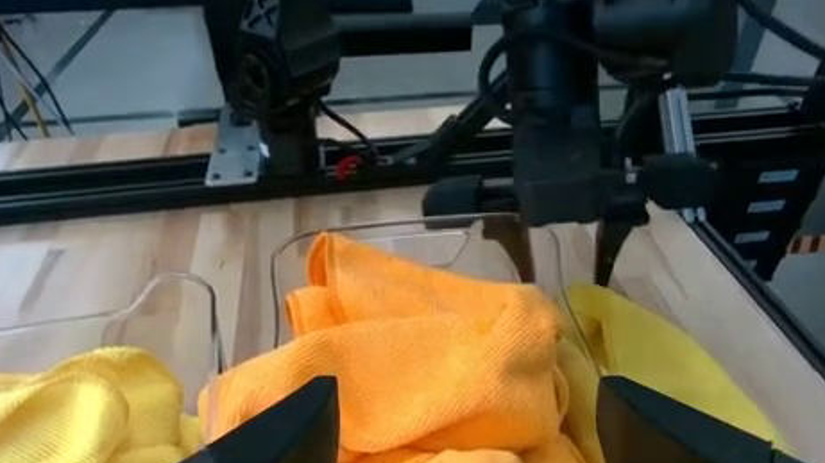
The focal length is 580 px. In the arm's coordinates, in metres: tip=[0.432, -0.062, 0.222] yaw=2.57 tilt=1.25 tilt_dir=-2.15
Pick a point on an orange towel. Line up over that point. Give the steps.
Orange towel: at (439, 340)
Going straight down, the gripper lands: below the image
Error right in the image ≈ -0.001 m
Error up in the image ≈ 0.124 m
Image right, in the arm's axes = (cos(yaw), sin(yaw)) = (cos(2.57), sin(2.57)) = (-0.841, 0.541)
Image up, in the arm's axes = (-sin(yaw), cos(yaw)) = (-0.541, -0.841)
Move = error right × image right + error up × image up = -0.001 × (-0.841, 0.541) + 0.124 × (-0.541, -0.841) = (-0.066, -0.105) m
Target = tip + move = (0.432, -0.062) + (-0.066, -0.105) = (0.366, -0.167) m
Distance to move = √((-0.066)² + (-0.105)²) = 0.124 m
Lined up already (within 0.02 m)? 0.124 ≥ 0.02, so no
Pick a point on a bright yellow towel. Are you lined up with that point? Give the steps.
Bright yellow towel: at (646, 353)
Going straight down, the gripper lands: below the image
Error right in the image ≈ 0.137 m
Error up in the image ≈ 0.199 m
Image right, in the arm's axes = (cos(yaw), sin(yaw)) = (cos(2.57), sin(2.57)) = (-0.841, 0.541)
Image up, in the arm's axes = (-sin(yaw), cos(yaw)) = (-0.541, -0.841)
Move = error right × image right + error up × image up = 0.137 × (-0.841, 0.541) + 0.199 × (-0.541, -0.841) = (-0.223, -0.093) m
Target = tip + move = (0.432, -0.062) + (-0.223, -0.093) = (0.209, -0.155) m
Distance to move = √((-0.223)² + (-0.093)²) = 0.242 m
Lined up (within 0.02 m)? 0.242 ≥ 0.02, so no
